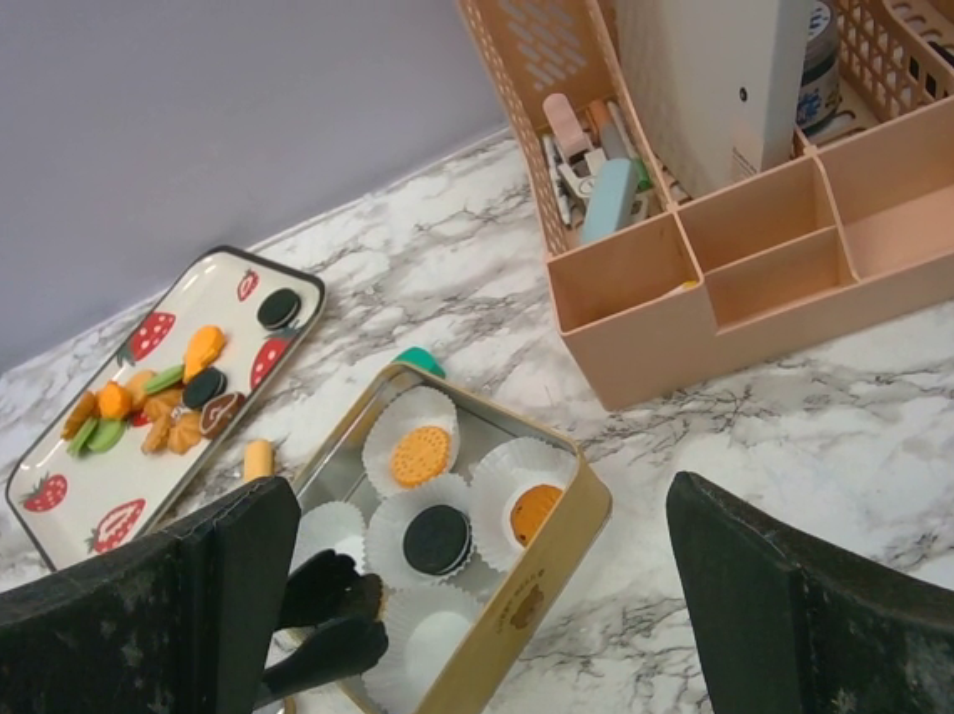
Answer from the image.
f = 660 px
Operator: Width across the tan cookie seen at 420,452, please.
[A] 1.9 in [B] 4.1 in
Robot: [A]
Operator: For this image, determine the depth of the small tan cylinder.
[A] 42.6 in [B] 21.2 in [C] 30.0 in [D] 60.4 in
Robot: [B]
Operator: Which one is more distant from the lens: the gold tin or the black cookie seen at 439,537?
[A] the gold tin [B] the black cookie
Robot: [B]
